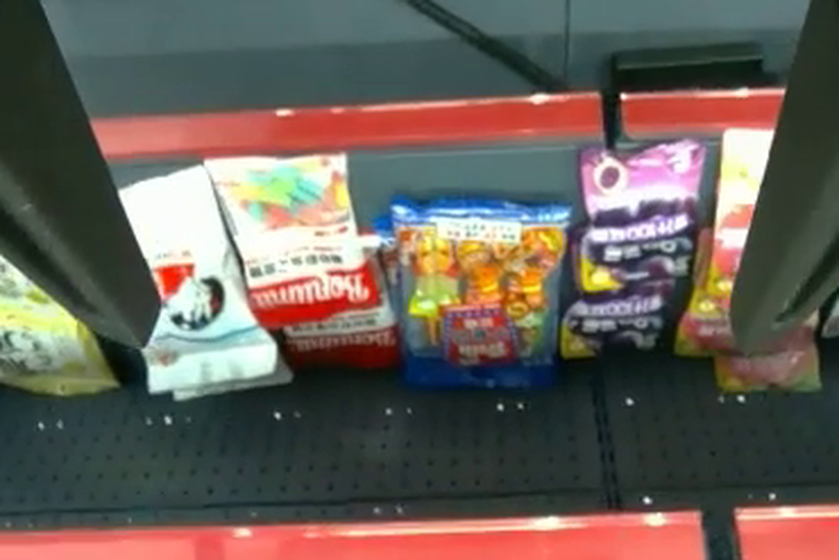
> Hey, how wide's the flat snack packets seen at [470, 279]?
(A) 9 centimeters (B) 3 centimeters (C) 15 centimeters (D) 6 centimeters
(C) 15 centimeters
